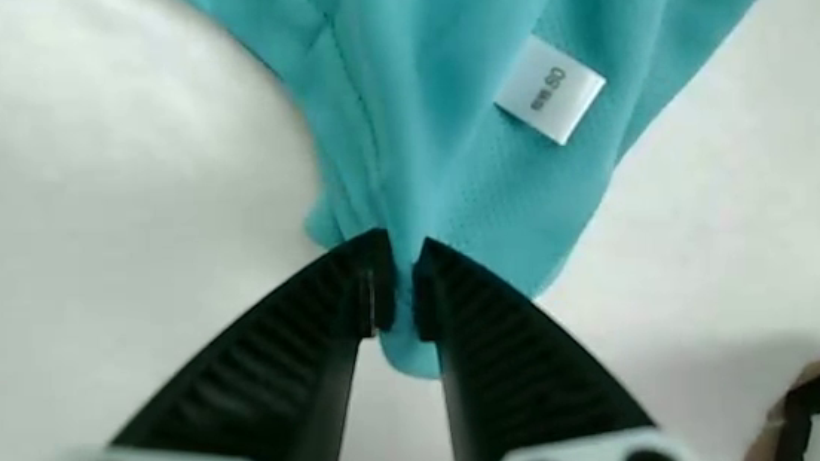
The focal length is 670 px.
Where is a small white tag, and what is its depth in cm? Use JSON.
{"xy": [548, 91], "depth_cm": 14.3}
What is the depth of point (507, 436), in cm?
8.4
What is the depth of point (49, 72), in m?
0.144
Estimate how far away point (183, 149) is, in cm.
15.3
